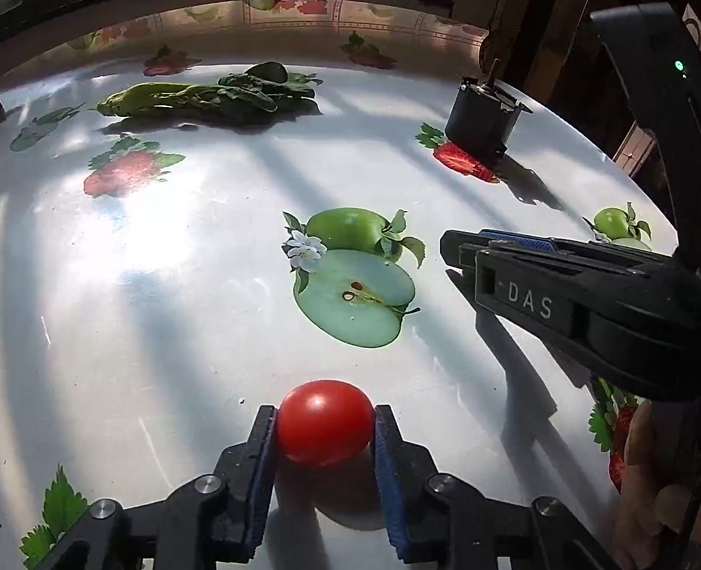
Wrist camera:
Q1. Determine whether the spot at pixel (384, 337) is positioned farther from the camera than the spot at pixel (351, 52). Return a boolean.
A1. false

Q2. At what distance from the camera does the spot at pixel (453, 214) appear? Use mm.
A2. 225

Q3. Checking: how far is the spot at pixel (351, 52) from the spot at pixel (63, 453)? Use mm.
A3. 524

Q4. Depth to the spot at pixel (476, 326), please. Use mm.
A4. 171

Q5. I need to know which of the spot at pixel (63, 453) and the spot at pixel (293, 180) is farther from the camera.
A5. spot at pixel (293, 180)

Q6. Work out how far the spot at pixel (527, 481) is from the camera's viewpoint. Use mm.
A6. 124

